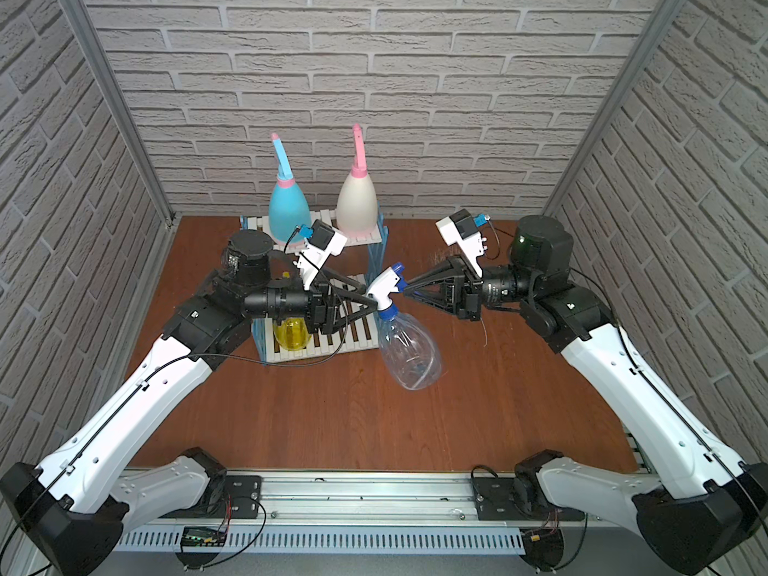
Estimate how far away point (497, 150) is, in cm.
108.7
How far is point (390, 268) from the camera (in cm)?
58.2
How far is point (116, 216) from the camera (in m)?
0.99
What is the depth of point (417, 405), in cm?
87.3
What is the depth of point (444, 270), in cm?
58.7
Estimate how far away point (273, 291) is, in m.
0.54
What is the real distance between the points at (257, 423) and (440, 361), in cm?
44.1
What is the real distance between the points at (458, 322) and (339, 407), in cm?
36.7
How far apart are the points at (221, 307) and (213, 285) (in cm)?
3.4
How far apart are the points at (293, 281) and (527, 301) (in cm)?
31.5
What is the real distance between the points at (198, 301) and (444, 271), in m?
0.35
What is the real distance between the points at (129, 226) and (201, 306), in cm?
69.5
